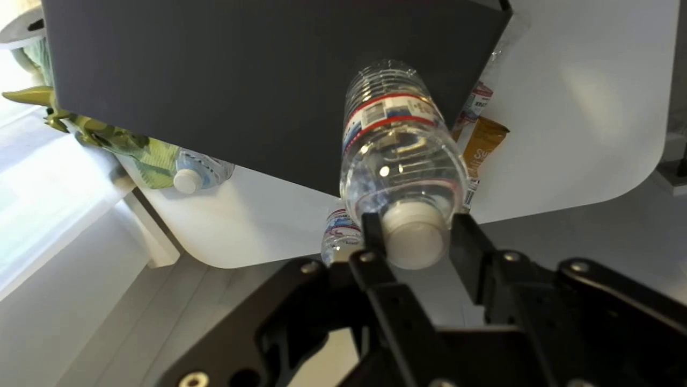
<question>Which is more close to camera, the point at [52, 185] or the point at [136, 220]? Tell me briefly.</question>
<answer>the point at [52, 185]</answer>
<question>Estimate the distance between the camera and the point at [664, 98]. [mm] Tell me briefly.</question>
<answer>482 millimetres.</answer>
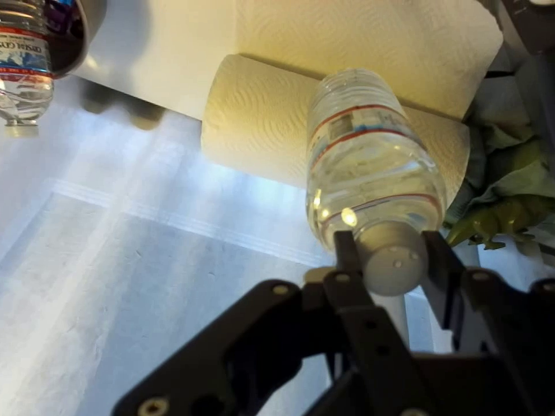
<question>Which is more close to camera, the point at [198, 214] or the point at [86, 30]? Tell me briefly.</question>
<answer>the point at [86, 30]</answer>
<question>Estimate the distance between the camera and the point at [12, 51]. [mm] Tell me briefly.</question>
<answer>411 millimetres.</answer>
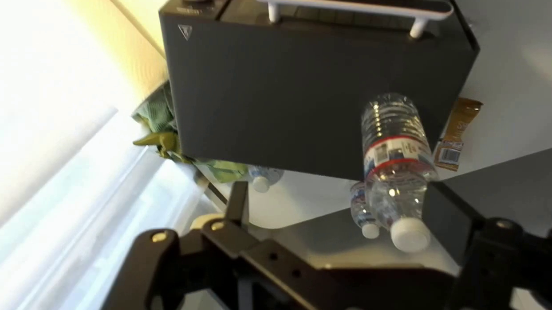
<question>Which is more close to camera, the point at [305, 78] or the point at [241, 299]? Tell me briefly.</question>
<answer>the point at [241, 299]</answer>
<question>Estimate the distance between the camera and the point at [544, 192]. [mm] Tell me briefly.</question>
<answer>678 millimetres.</answer>
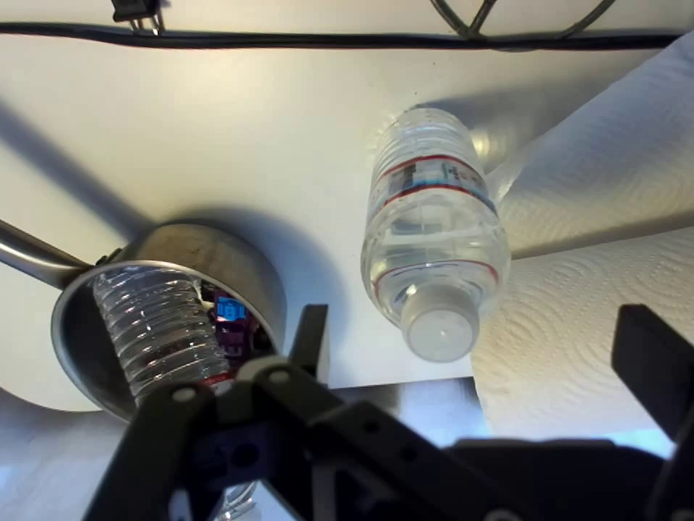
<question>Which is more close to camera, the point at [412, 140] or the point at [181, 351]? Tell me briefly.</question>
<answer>the point at [412, 140]</answer>
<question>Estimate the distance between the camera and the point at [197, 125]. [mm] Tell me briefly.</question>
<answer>358 millimetres.</answer>
